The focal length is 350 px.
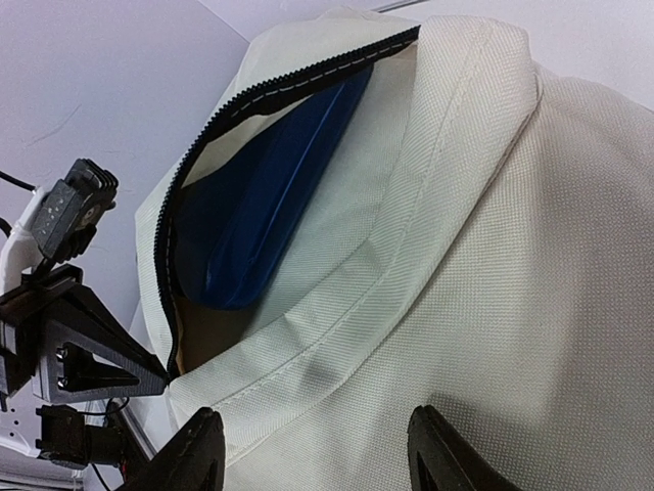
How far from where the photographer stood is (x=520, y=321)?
96 millimetres

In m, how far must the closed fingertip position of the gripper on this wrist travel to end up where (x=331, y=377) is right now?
0.03

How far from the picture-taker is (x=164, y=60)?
573mm

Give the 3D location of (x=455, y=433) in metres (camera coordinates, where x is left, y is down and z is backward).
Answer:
(-0.033, 0.045, -0.073)

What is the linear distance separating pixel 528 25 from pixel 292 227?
332mm

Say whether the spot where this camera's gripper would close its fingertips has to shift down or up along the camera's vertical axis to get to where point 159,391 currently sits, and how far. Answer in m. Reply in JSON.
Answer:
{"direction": "down", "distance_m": 0.034}

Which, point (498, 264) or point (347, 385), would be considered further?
point (347, 385)

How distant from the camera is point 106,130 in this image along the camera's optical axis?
52.5cm

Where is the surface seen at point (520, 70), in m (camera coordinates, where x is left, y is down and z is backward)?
(-0.066, -0.058, -0.093)

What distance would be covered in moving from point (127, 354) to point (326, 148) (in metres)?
0.15

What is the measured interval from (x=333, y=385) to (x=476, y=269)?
6.8cm

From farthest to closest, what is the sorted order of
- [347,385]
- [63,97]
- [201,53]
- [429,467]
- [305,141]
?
[201,53], [63,97], [305,141], [347,385], [429,467]

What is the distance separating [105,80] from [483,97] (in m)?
0.65

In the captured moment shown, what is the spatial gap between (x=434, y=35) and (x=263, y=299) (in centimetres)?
14.0

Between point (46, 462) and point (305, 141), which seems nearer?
point (305, 141)

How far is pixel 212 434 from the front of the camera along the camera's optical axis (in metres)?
0.08

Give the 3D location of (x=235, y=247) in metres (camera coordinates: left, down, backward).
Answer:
(0.037, 0.000, -0.153)

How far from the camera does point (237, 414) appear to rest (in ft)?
0.45

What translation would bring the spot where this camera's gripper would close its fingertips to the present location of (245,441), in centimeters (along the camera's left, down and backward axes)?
(3.6, 3.7, -4.7)

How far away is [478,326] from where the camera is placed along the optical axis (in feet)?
0.34

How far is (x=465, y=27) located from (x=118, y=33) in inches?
26.17

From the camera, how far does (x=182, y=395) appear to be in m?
0.15

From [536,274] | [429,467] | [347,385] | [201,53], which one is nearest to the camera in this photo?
[429,467]

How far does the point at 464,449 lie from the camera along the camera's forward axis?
6.6cm

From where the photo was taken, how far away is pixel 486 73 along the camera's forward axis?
0.09m

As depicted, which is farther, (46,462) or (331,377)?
(46,462)

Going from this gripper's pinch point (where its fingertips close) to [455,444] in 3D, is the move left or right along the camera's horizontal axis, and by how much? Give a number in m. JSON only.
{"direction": "right", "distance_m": 0.029}
